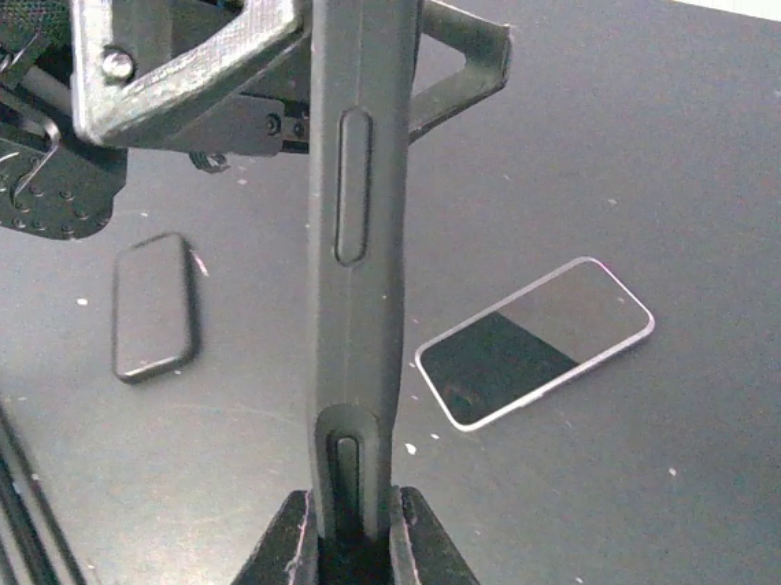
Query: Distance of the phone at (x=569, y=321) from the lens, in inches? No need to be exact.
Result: roughly 14 inches
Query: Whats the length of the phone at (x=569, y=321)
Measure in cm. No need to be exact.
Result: roughly 15 centimetres
